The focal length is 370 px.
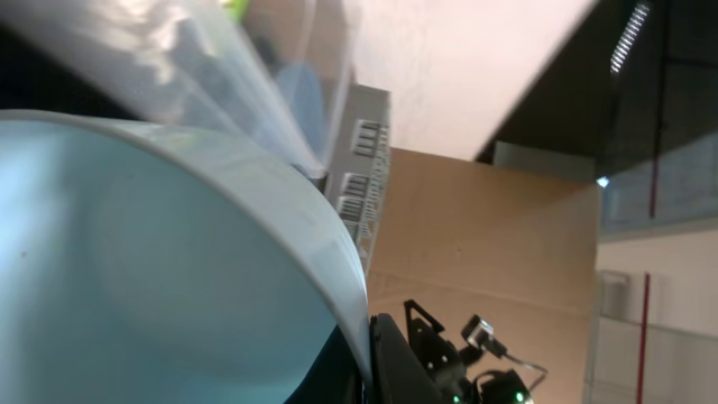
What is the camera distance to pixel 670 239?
1337 millimetres

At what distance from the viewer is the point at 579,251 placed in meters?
1.115

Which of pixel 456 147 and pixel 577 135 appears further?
pixel 456 147

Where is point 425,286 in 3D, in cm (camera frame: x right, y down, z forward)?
(19.7, 25.8, 112.2)

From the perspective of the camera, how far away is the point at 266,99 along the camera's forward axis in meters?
0.133

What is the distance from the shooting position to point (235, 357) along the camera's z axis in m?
0.140

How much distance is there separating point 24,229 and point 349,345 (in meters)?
0.104

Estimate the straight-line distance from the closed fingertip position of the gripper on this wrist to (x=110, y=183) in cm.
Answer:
8.9

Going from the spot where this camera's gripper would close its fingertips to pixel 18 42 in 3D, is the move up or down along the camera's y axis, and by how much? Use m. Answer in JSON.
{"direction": "up", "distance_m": 0.091}

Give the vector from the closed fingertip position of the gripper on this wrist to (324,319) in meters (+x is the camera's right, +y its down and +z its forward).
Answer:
(-0.013, 0.009, 0.038)

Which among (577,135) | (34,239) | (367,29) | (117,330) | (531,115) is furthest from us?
(577,135)

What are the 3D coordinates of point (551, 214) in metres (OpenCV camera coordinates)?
(0.598, 0.038, 1.144)

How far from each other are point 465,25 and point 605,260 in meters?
1.539

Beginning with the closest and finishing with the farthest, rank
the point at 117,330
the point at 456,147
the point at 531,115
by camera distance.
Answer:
the point at 117,330
the point at 531,115
the point at 456,147

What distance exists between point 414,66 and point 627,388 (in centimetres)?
192.9

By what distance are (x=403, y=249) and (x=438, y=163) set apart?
0.308 metres

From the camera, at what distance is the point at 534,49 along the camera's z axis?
62.6 centimetres

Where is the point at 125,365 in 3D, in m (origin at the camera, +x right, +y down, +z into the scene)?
(-0.085, 0.058, 0.129)

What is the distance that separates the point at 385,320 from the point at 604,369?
218.1 cm

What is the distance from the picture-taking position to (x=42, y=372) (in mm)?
114

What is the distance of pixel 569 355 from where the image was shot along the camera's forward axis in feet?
3.461

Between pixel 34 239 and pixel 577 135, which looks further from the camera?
pixel 577 135

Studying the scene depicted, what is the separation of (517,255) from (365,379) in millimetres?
1170

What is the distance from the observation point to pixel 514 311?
1.091 meters

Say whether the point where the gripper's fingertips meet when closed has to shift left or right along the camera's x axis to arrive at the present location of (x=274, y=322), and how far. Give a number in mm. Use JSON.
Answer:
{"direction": "left", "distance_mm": 32}

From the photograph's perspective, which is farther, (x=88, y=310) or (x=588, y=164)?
(x=588, y=164)

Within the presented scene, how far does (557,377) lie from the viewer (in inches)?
41.16
